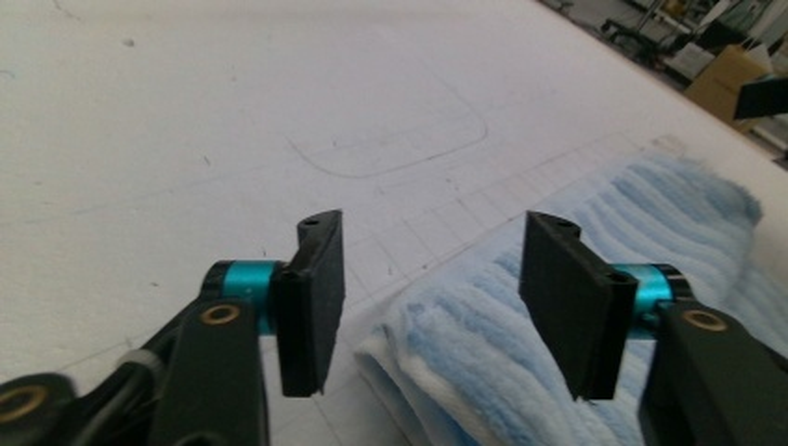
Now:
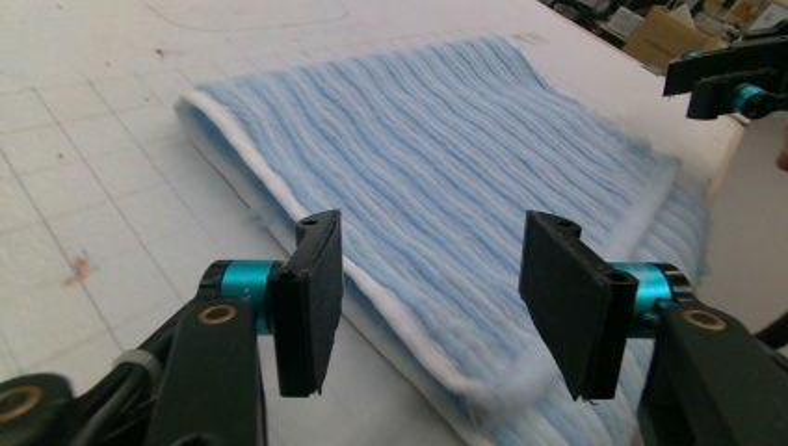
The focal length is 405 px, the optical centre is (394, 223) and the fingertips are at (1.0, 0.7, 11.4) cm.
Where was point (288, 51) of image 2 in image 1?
[444, 201]
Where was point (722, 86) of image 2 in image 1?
out of view
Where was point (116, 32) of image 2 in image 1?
[264, 193]
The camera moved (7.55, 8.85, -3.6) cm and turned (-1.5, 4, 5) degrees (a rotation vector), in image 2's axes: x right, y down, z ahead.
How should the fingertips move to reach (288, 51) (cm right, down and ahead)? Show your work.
In image 1: (444, 201)
Lens distortion: small
Without the rotation = (444, 201) rotated by (1.5, -4, -5) degrees = (413, 187)
Disparity in y = 187 − 51 = 136 px
Pixels from centre = 187 − 223 = -36 px
Depth = (focal length × move down − pixels from centre × move ahead) / disparity = (405 × 8.85 − (-36) × (-3.6)) / 136 = (3584.25 − 129.6) / 136 = 3454.65 / 136 = 25.4 cm
Right of the camera = (x − centre x) × depth / focal length = (288 − 394) × 25.4 / 405 = -6.6 cm
Down from the camera = (y − centre y) × depth / focal length = (51 − 223) × 25.4 / 405 = -10.8 cm
Offset = (right, down, depth) − fingertips = (-6.6, -10.8, 25.4) − (1.0, 0.7, 11.4) = (-7.6, -11.5, 14.0) cm
Would closing now pinch that exact spot? no
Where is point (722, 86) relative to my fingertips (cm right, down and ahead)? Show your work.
In image 1: out of view, so can't triangulate
Depth by eye ≈ 23.5 cm
Right of the camera ≈ 19.2 cm
Down from the camera ≈ -8.0 cm
Offset = (right, down, depth) − fingertips = (19.2, -8.0, 23.5) − (1.0, 0.7, 11.4) = (18.2, -8.7, 12.1) cm
Would closing now pinch that exact spot? no
